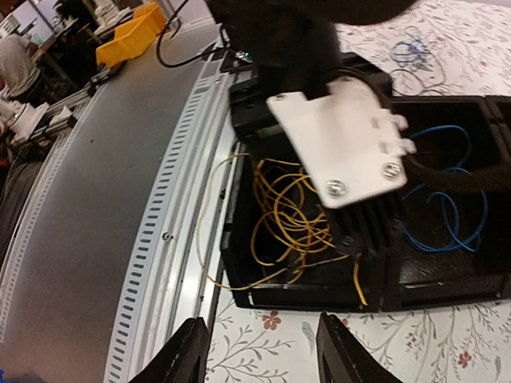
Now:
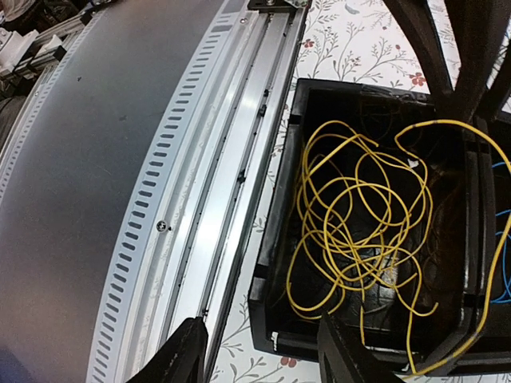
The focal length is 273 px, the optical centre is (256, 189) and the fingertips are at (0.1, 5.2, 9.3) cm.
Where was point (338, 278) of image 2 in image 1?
[294, 244]
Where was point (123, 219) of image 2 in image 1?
[136, 238]
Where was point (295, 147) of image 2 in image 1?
[244, 157]
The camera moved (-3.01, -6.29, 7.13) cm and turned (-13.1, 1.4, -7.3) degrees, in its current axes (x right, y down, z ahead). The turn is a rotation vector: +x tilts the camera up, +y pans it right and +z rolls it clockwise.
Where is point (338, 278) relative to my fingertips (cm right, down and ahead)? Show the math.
Same point in image 1: (294, 244)
Lens distortion: small
With the camera's turn undone = (294, 244) rotated by (13.1, -1.4, 7.3) degrees = (283, 185)
Shift in y = 185 − 278 = -93 px
Pixels from centre = 185 − 189 = -4 px
Depth = (focal length × move down − pixels from centre × move ahead) / shift = (273 × (-6.29) − (-4) × 7.13) / (-93) = (-1717.17 − (-28.52)) / (-93) = -1688.65 / (-93) = 18.2 cm
Right of the camera ≈ 5.9 cm
Down from the camera ≈ 6.3 cm
Offset = (right, down, depth) − fingertips = (5.9, 6.3, 18.2) − (0.1, 5.2, 9.3) = (5.8, 1.1, 8.9) cm
Is that point where the fingertips would close? no
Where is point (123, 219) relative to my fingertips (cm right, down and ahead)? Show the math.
Same point in image 1: (136, 238)
Lens distortion: large, but it mostly cancels out here
With the camera's turn undone = (136, 238) rotated by (13.1, -1.4, 7.3) degrees = (128, 159)
Shift in y = 159 − 219 = -60 px
Pixels from centre = 159 − 189 = -30 px
Depth = (focal length × move down − pixels from centre × move ahead) / shift = (273 × (-6.29) − (-30) × 7.13) / (-60) = (-1717.17 − (-213.9)) / (-60) = -1503.27 / (-60) = 25.1 cm
Right of the camera ≈ -13.4 cm
Down from the camera ≈ 2.9 cm
Offset = (right, down, depth) − fingertips = (-13.4, 2.9, 25.1) − (0.1, 5.2, 9.3) = (-13.5, -2.3, 15.8) cm
Is that point where the fingertips would close? no
